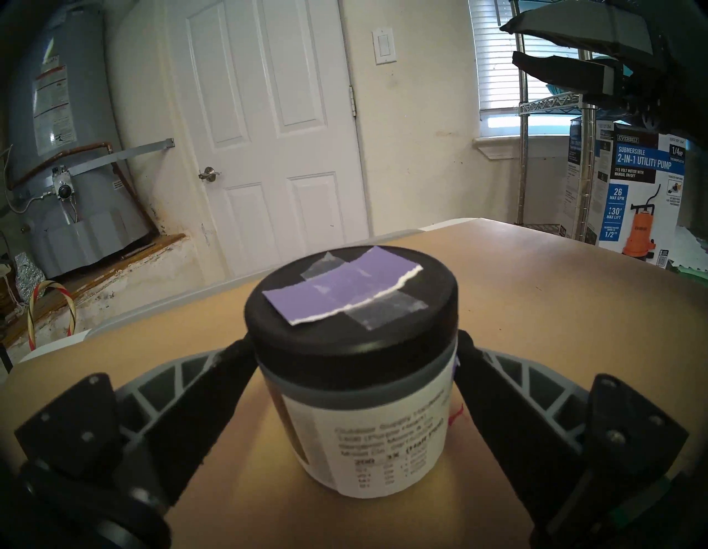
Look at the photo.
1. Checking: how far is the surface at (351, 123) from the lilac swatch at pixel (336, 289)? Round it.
41 in
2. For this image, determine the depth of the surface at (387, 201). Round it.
41 in
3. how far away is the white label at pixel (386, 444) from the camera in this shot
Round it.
3 in
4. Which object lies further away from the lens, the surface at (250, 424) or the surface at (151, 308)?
The surface at (151, 308)
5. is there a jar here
Yes
